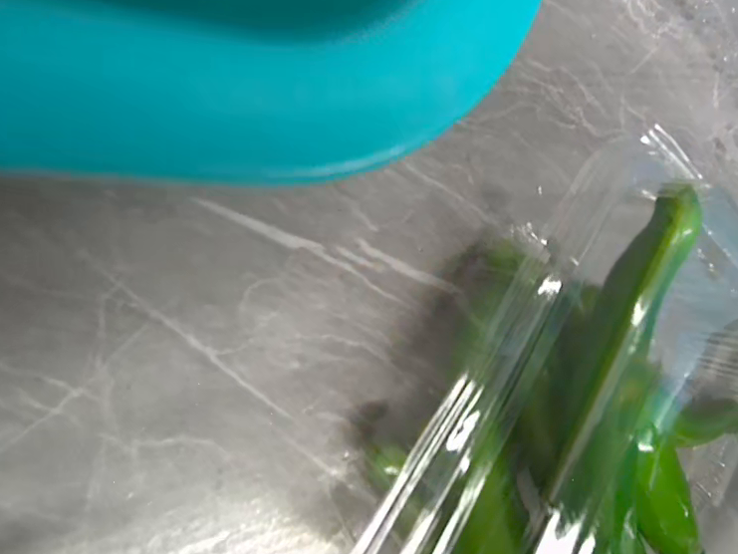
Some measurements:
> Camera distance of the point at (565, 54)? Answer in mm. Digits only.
194
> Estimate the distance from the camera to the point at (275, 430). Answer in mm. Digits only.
177
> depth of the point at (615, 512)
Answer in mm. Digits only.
152
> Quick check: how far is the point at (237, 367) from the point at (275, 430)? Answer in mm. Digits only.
18
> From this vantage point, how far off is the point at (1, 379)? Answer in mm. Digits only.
157
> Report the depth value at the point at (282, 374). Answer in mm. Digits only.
176
